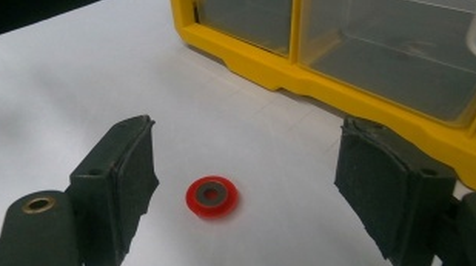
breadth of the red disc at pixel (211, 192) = 2.9 cm
